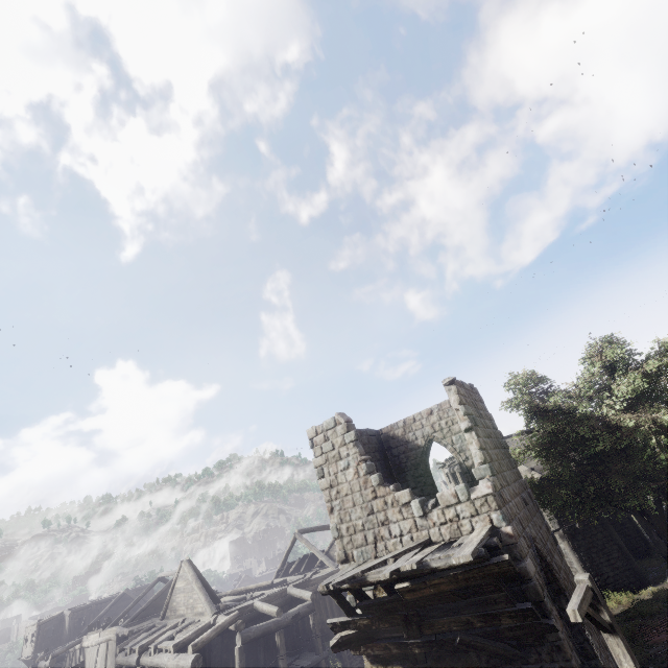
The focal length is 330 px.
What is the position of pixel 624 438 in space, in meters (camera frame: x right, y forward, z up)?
(10.27, 11.80, -3.71)

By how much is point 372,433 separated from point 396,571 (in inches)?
355

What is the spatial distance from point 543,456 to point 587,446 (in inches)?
71.8

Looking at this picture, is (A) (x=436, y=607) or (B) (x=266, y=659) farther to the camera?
(B) (x=266, y=659)

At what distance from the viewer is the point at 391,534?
11039 mm

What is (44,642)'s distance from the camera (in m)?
36.9

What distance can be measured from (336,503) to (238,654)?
10723 mm

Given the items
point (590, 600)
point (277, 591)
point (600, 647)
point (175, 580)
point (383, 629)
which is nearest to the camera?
point (590, 600)

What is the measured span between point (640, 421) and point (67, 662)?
51.5 meters

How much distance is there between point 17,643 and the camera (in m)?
70.1

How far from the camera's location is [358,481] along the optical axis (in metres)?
12.2

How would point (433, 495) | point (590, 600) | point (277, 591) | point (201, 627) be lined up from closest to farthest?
point (590, 600)
point (433, 495)
point (201, 627)
point (277, 591)

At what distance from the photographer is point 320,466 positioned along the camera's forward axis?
13.3 metres

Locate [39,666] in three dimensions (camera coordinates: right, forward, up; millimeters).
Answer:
(-27574, 31234, -31088)

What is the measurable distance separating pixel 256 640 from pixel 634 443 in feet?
69.3

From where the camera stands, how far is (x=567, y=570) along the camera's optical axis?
12.2 meters

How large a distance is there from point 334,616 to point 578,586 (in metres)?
20.5

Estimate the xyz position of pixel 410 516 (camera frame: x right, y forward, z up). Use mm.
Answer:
(2489, 10836, -5909)

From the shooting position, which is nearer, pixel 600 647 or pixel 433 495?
pixel 600 647

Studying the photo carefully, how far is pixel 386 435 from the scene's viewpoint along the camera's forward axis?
17906 mm

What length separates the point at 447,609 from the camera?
28.6 feet

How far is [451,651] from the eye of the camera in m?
9.26

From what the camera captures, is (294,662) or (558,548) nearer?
(558,548)
